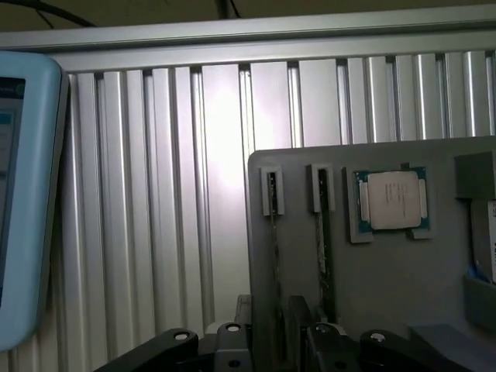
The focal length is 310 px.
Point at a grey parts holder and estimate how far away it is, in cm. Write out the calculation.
Pixel: (397, 282)
Endpoints: (250, 259), (469, 247)
Size in the image = sqrt((469 - 250)^2 + (259 - 247)^2) = 219 px
Real size: about 17.2 cm
Depth = focal length * real size / size in the image = 310 * 17.2 / 219 = 24.3 cm
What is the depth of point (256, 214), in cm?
24.1
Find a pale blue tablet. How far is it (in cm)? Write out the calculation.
Pixel: (33, 81)
Endpoints: (34, 54), (34, 331)
Size in the image = 331 - 54 = 277 px
Real size: about 19.8 cm
Depth = focal length * real size / size in the image = 310 * 19.8 / 277 = 22.2 cm
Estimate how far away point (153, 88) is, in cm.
24.9
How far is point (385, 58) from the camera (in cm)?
25.0
